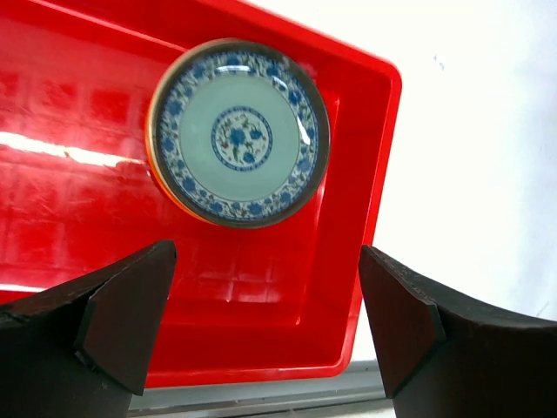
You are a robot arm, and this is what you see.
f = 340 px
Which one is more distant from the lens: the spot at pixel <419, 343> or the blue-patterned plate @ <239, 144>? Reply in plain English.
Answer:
From the camera's viewpoint, the farther of the spot at pixel <419, 343> and the blue-patterned plate @ <239, 144> is the blue-patterned plate @ <239, 144>.
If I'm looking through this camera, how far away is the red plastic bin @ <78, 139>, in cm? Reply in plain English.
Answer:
From where the picture was taken, the red plastic bin @ <78, 139> is about 27.6cm away.
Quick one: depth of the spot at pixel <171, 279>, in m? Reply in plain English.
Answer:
The spot at pixel <171, 279> is at a depth of 0.149m.
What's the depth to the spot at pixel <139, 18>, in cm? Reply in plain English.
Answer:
Measured from the camera, the spot at pixel <139, 18> is 26.7cm away.
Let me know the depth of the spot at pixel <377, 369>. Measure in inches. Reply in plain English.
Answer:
The estimated depth of the spot at pixel <377, 369> from the camera is 17.4in.
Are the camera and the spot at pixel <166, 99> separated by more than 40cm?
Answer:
no
